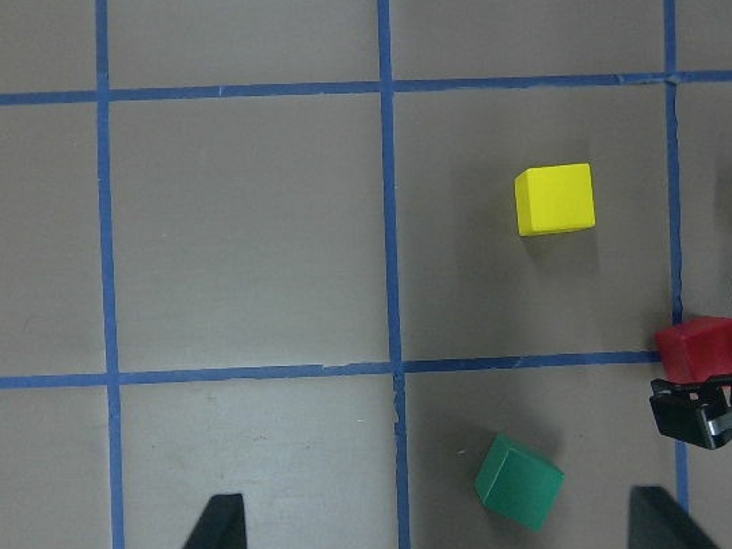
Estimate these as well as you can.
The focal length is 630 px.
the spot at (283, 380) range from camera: 21 inches.
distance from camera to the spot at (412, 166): 21 inches.
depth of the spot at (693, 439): 16 inches.
